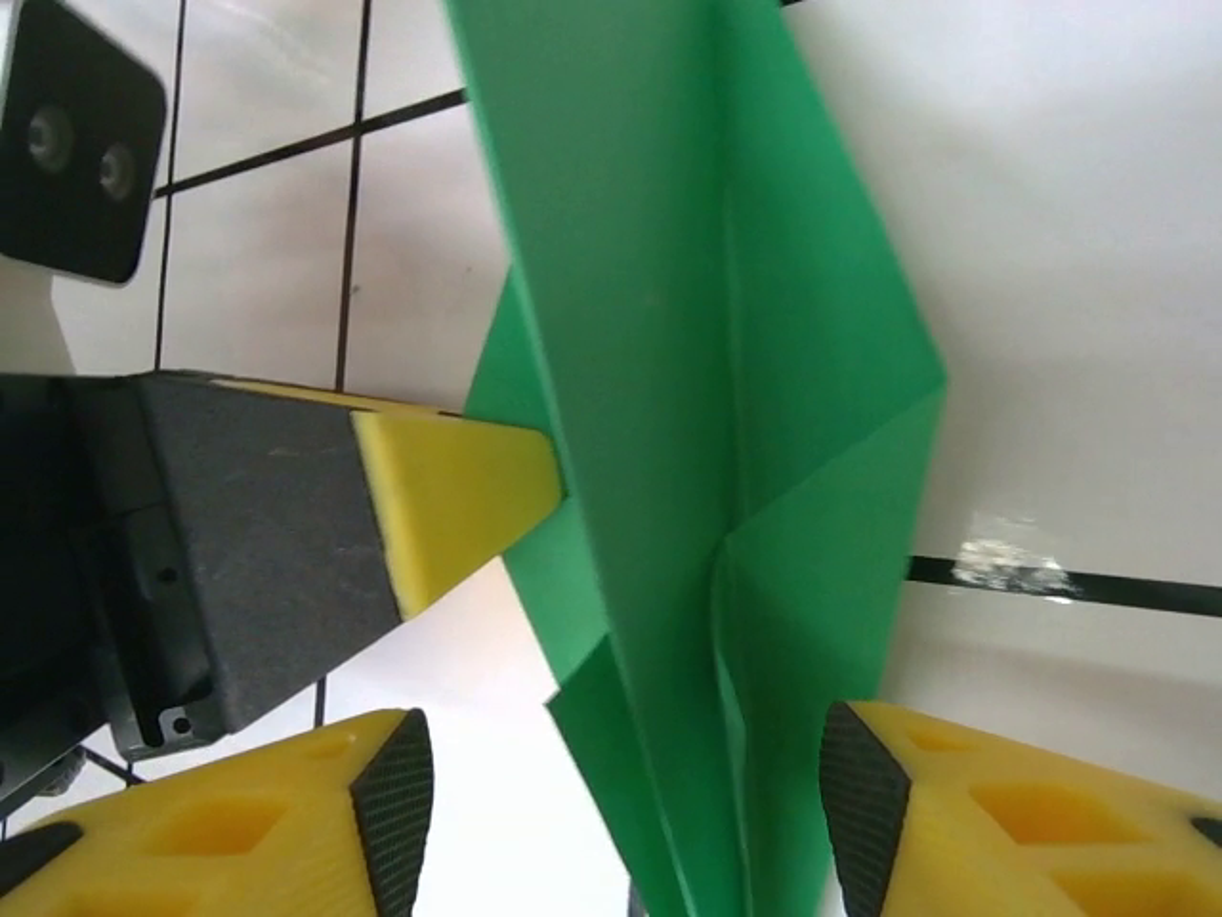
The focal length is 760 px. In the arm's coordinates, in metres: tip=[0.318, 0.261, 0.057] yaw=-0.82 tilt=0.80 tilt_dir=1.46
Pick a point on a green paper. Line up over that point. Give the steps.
Green paper: at (711, 333)
Going straight down, the gripper lands at: (765, 690)
Error right in the picture ~ -0.002 m
Error up in the picture ~ 0.059 m
Picture right, in the arm's axes = (cos(yaw), sin(yaw)) = (cos(-0.82), sin(-0.82)) = (0.682, -0.731)
Picture up, in the arm's axes = (-sin(yaw), cos(yaw)) = (0.731, 0.682)
Move = error right * picture right + error up * picture up = -0.002 * (0.682, -0.731) + 0.059 * (0.731, 0.682) = (0.042, 0.042) m
Goal = tip + move = (0.318, 0.261) + (0.042, 0.042) = (0.360, 0.303) m
Distance to move = sqrt(0.042**2 + 0.042**2) = 0.059 m
Already lined up (within 0.02 m)? 0.059 >= 0.02, so no
